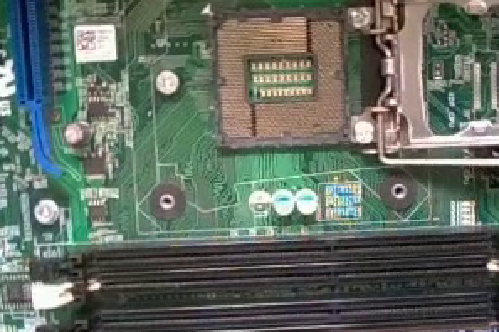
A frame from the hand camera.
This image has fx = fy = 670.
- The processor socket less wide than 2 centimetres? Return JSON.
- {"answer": false}
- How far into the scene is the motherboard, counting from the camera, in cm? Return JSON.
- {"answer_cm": 21.3}
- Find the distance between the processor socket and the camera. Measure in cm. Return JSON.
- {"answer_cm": 21.0}
